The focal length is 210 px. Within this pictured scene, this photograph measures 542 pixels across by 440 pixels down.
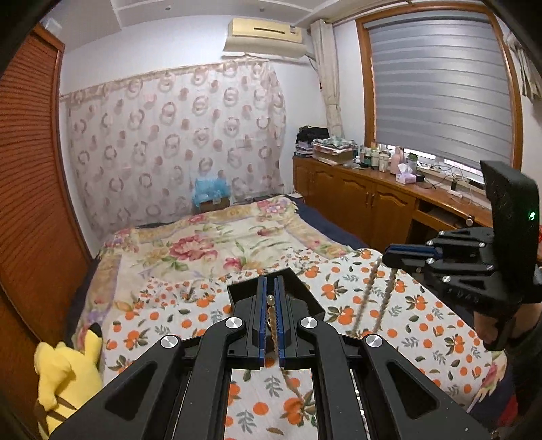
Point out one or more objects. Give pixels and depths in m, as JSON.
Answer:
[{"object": "orange-print cloth", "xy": [423, 322], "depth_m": 0.302}]

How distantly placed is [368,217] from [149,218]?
2.07 meters

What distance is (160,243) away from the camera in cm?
116.4

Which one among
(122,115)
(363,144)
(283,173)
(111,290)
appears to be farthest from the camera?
(283,173)

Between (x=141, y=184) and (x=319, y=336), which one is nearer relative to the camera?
(x=319, y=336)

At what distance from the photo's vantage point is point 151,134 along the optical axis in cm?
158.1

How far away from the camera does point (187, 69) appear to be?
1.44 metres

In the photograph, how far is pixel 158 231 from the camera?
50.27 inches

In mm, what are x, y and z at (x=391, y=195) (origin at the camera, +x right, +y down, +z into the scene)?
(865, -252, 1302)

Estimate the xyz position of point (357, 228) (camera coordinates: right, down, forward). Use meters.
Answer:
(0.749, -0.019, 1.702)

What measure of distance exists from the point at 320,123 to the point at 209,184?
149.1 cm

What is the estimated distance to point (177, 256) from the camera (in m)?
1.04

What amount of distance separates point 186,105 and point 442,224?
2.29 metres

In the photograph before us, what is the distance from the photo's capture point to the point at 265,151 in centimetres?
213.3

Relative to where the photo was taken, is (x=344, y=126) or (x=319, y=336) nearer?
(x=319, y=336)

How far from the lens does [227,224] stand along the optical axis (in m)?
1.35

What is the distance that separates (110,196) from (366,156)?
2.54 metres

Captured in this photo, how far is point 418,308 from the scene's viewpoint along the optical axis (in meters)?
0.34
